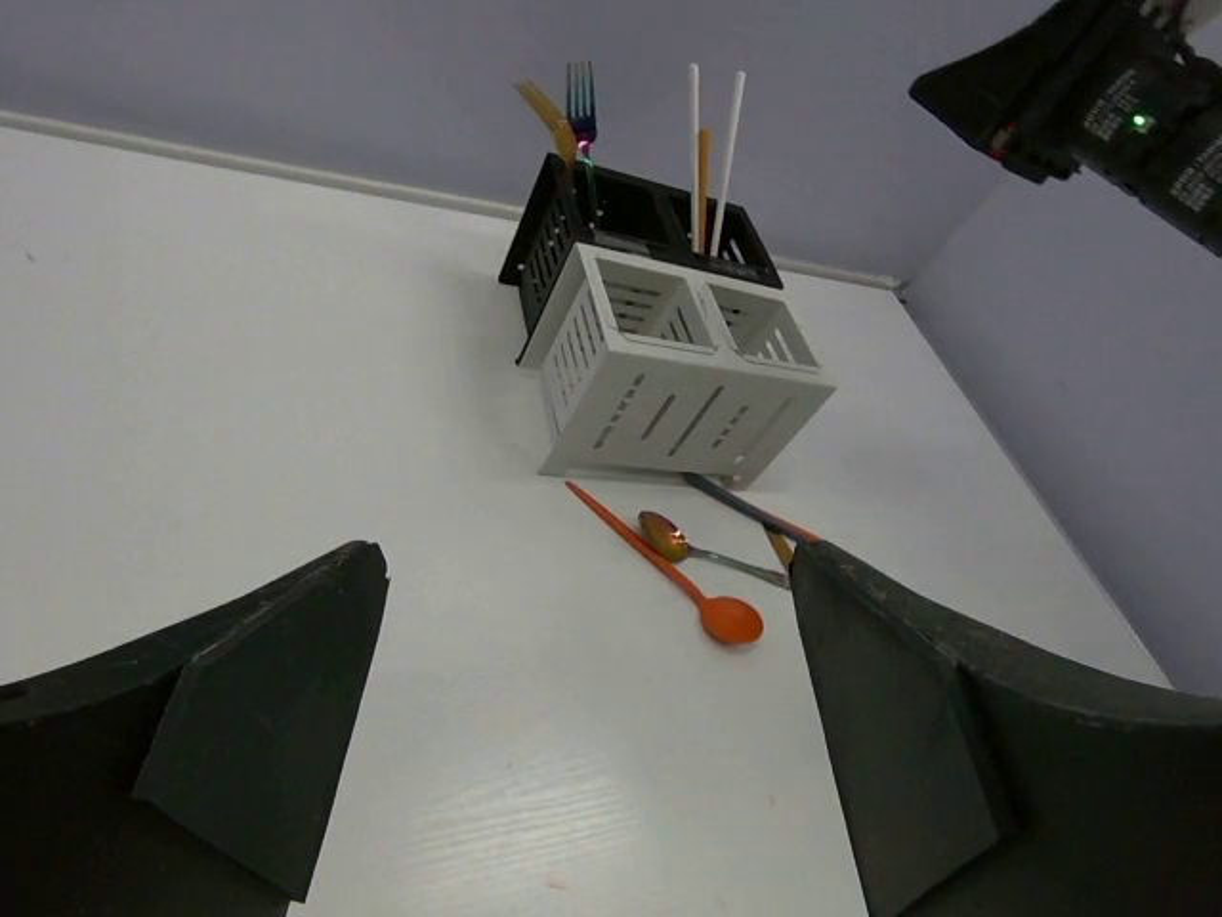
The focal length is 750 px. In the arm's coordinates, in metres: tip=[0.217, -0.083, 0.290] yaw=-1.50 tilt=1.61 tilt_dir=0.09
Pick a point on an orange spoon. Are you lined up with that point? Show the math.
Orange spoon: at (732, 621)
Going straight down, the gripper lands at: (361, 875)
Gap right in the image ≈ 0.213 m
Gap up in the image ≈ 0.177 m
Image right, in the arm's axes = (cos(yaw), sin(yaw)) = (cos(-1.50), sin(-1.50)) = (0.071, -0.997)
Image up, in the arm's axes = (-sin(yaw), cos(yaw)) = (0.997, 0.071)
Move = gap right × image right + gap up × image up = 0.213 × (0.071, -0.997) + 0.177 × (0.997, 0.071) = (0.192, -0.200) m
Target = tip + move = (0.217, -0.083) + (0.192, -0.200) = (0.409, -0.283) m
Distance to move = √(0.192² + (-0.200)²) = 0.277 m
Lined up (within 0.02 m)? 0.277 ≥ 0.02, so no
